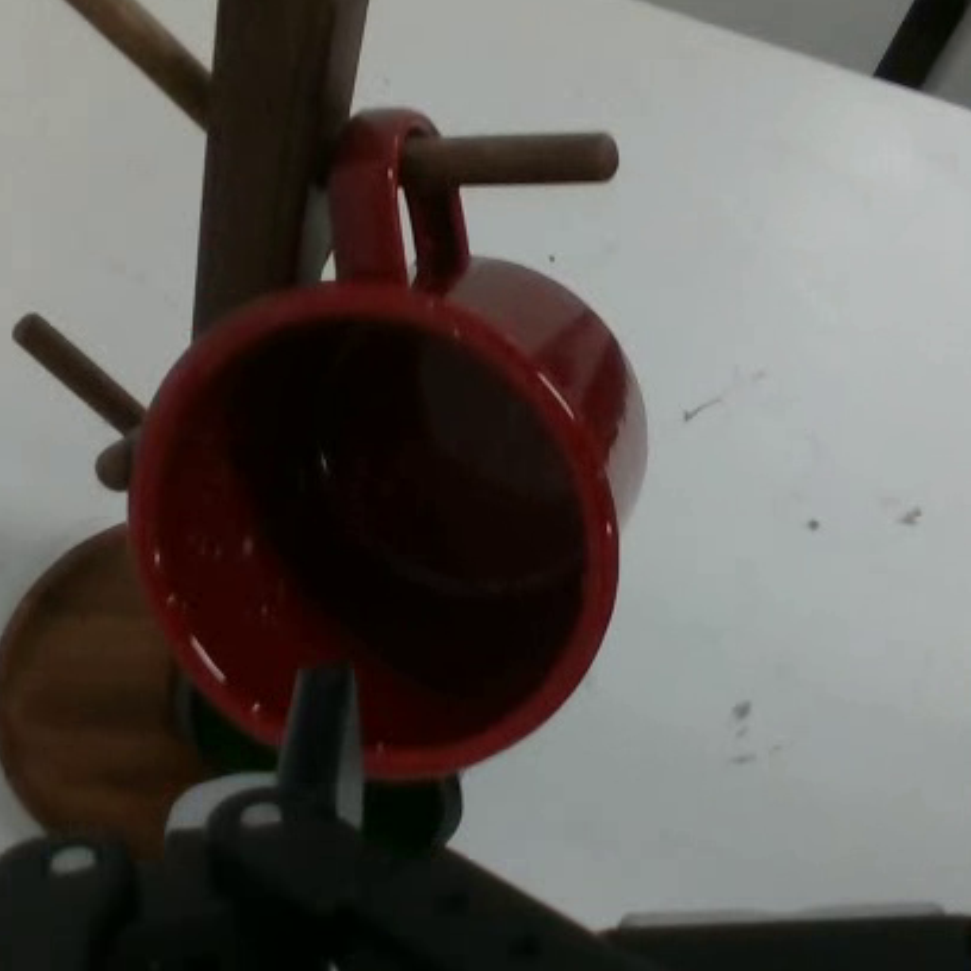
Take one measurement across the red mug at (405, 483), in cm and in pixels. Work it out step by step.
Physical span ≈ 12.1 cm
Endpoints: (234, 720), (552, 281)
Span in the image = √((552 − 234)² + (720 − 281)²) = 542 px
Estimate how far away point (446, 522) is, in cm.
36.4
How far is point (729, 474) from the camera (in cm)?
61.0
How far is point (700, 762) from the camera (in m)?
0.533
